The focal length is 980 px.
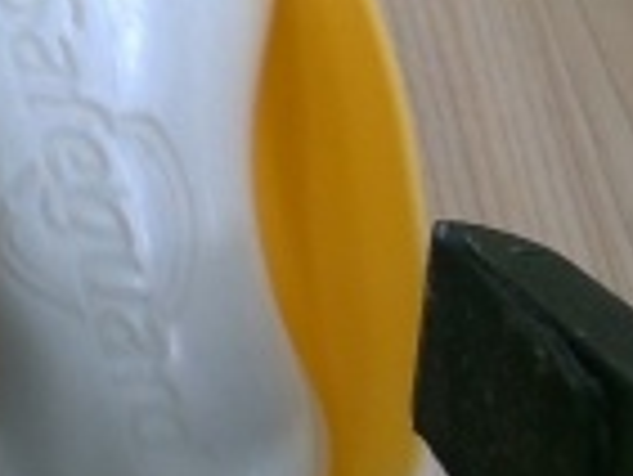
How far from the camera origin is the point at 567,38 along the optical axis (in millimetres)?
181

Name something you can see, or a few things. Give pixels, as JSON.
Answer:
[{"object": "white soap bar", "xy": [83, 199]}]

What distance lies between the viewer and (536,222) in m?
0.179

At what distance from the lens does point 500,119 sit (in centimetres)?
17.8

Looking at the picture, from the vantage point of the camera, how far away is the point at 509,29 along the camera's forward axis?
0.178 meters

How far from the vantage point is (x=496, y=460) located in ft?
0.292

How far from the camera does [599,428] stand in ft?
0.250
